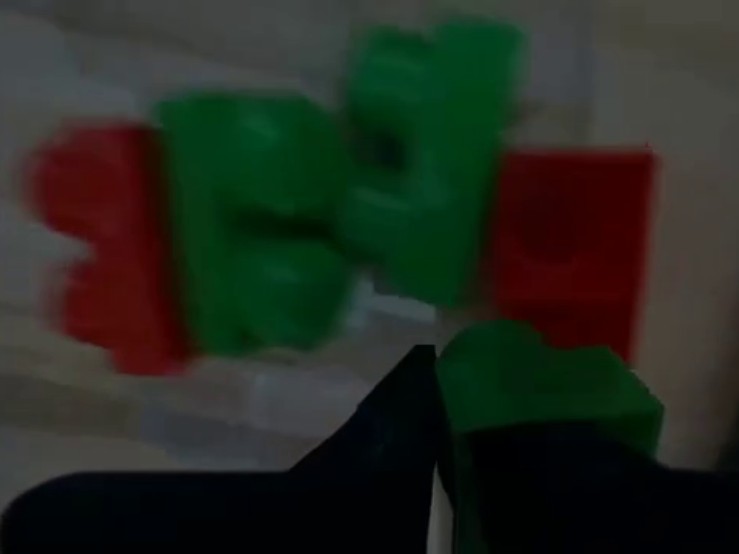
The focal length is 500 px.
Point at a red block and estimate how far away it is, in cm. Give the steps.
Pixel: (96, 185)
Opposite edges: (86, 128), (125, 372)
Span in the image = sqrt((125 - 86)^2 + (372 - 128)^2) = 247 px
Physical span ≈ 6.3 cm
Distance from the camera = focal length * physical span / span in the image = 500 * 6.3 / 247 = 12.8 cm
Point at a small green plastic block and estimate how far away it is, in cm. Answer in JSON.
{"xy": [431, 85], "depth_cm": 10.9}
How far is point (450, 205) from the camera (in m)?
0.115
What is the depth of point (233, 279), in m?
0.123
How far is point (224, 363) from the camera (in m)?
0.170
